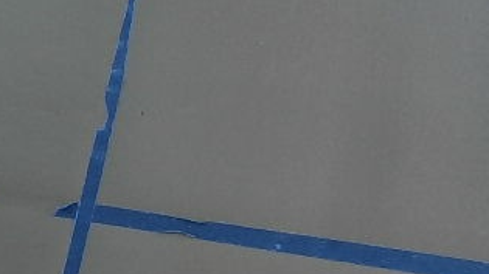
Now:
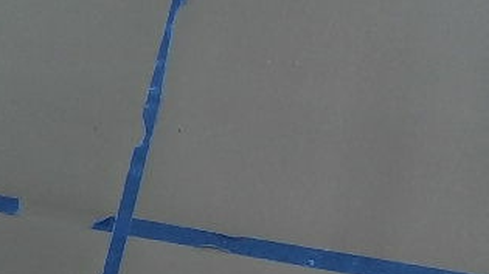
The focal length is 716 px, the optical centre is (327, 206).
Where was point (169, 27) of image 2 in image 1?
[131, 7]
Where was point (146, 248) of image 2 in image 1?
[110, 235]
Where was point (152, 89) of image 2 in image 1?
[114, 71]
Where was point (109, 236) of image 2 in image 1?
[72, 223]
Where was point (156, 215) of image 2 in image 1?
[119, 201]
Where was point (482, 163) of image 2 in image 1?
[450, 141]
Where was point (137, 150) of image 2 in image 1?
[99, 135]
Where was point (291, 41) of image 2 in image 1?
[254, 19]
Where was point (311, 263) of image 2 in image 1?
[277, 248]
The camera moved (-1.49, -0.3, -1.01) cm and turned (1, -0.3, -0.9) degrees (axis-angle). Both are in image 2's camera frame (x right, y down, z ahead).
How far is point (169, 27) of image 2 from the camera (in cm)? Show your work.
In image 1: (131, 7)
Lens distortion: small
Without the rotation = (131, 7) rotated by (-1, 0.3, 0.9) degrees = (139, 18)
Disparity in x = 139 - 169 = -30 px
Pixels from centre = 139 - 327 = -188 px
Depth = (focal length * move right - pixels from centre * move ahead) / disparity = (716 * (-1.49) - (-188) * (-1.01)) / (-30) = (-1066.84 - 189.88) / (-30) = -1256.72 / (-30) = 41.9 cm
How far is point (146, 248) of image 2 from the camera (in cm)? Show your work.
In image 1: (110, 235)
Lens distortion: small
Without the rotation = (110, 235) rotated by (-1, 0.3, 0.9) degrees = (113, 244)
Disparity in x = 113 - 146 = -33 px
Pixels from centre = 113 - 327 = -214 px
Depth = (focal length * move right - pixels from centre * move ahead) / disparity = (716 * (-1.49) - (-214) * (-1.01)) / (-33) = (-1066.84 - 216.14) / (-33) = -1282.98 / (-33) = 38.9 cm
